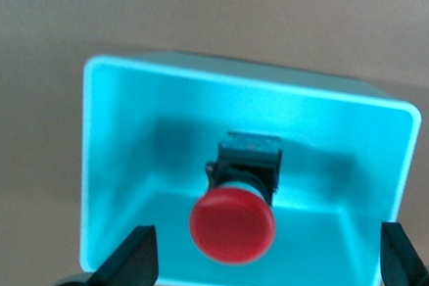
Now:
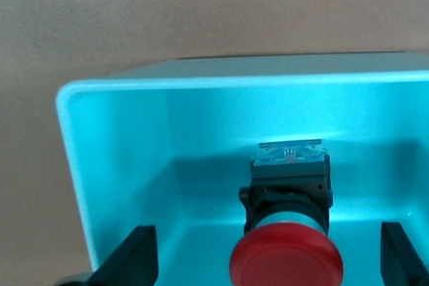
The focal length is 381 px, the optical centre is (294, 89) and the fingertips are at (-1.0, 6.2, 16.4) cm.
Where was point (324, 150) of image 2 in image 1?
[279, 146]
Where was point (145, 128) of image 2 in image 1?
[139, 102]
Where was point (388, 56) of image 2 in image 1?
[343, 80]
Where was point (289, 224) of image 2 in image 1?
[241, 191]
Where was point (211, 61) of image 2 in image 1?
[203, 58]
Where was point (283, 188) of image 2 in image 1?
[241, 167]
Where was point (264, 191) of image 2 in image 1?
[226, 166]
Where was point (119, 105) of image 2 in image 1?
[124, 80]
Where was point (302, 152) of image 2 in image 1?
[261, 144]
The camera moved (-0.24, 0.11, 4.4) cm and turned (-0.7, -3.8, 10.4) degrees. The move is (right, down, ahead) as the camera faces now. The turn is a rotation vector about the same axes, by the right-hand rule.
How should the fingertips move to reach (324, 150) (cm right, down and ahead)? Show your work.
In image 1: (279, 146)
Lens distortion: small
Without the rotation = (279, 146) rotated by (0.7, 3.8, -10.4) degrees = (314, 141)
Shift in x = 314 − 324 = -10 px
Pixels from centre = 314 − 294 = 20 px
Depth = (focal length × move right − pixels from centre × move ahead) ÷ shift = (381 × (-0.24) − 20 × 4.4) ÷ (-10) = (-91.44 − 88) ÷ (-10) = -179.44 ÷ (-10) = 17.9 cm
Right of the camera = (x − centre x) × depth ÷ focal length = (324 − 294) × 17.9 ÷ 381 = 1.4 cm
Down from the camera = (y − centre y) × depth ÷ focal length = (150 − 89) × 17.9 ÷ 381 = 2.9 cm
Offset = (right, down, depth) − fingertips = (1.4, 2.9, 17.9) − (-1.0, 6.2, 16.4) = (2.4, -3.3, 1.5) cm
Would the fingertips close on that exact spot? no
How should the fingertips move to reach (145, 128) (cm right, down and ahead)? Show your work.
In image 1: (139, 102)
Lens distortion: small
Without the rotation = (139, 102) rotated by (0.7, 3.8, -10.4) degrees = (172, 122)
Shift in x = 172 − 145 = 27 px
Pixels from centre = 172 − 294 = -122 px
Depth = (focal length × move right − pixels from centre × move ahead) ÷ shift = (381 × (-0.24) − (-122) × 4.4) ÷ 27 = (-91.44 − (-536.8)) ÷ 27 = 445.36 ÷ 27 = 16.5 cm
Right of the camera = (x − centre x) × depth ÷ focal length = (145 − 294) × 16.5 ÷ 381 = -6.5 cm
Down from the camera = (y − centre y) × depth ÷ focal length = (128 − 89) × 16.5 ÷ 381 = 1.7 cm
Offset = (right, down, depth) − fingertips = (-6.5, 1.7, 16.5) − (-1.0, 6.2, 16.4) = (-5.5, -4.5, 0.1) cm
Would the fingertips close on that exact spot? no
